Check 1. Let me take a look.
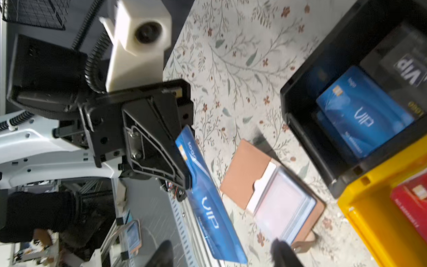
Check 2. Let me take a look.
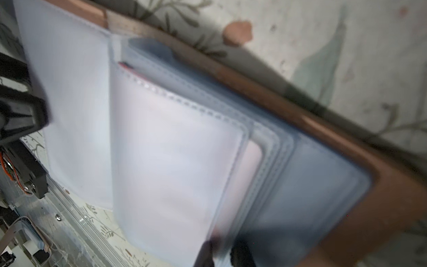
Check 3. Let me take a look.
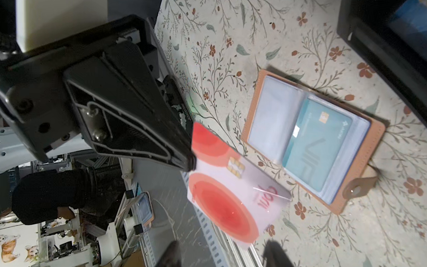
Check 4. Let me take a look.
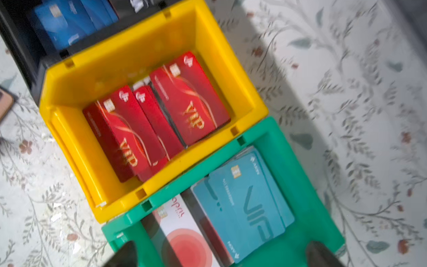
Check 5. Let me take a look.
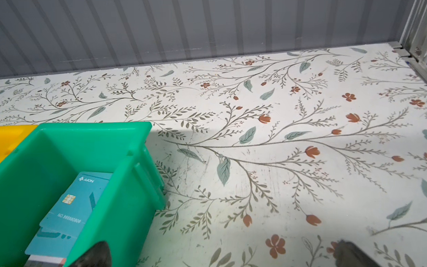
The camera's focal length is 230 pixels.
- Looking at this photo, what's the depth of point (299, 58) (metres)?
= 0.385
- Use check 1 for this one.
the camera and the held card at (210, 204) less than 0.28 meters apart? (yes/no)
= yes
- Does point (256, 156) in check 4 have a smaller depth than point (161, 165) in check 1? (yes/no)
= no
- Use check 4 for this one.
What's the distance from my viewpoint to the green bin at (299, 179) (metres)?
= 0.193
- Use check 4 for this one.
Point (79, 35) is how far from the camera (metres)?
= 0.249
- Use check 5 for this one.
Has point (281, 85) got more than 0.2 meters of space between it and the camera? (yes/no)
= yes
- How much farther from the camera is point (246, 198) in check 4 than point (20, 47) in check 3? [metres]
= 0.104
